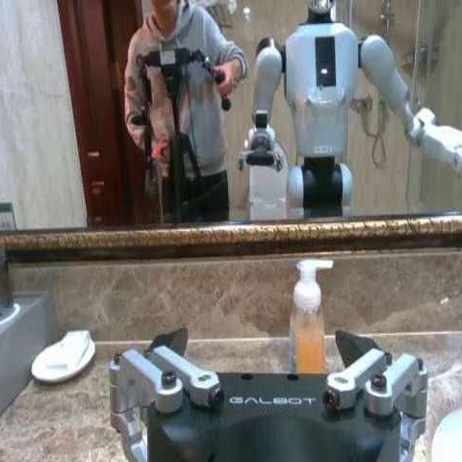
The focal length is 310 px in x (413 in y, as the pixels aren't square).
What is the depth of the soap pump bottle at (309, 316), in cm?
38.8
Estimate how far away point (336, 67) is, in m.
0.932
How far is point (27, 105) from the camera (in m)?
0.754
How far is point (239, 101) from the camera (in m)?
2.115
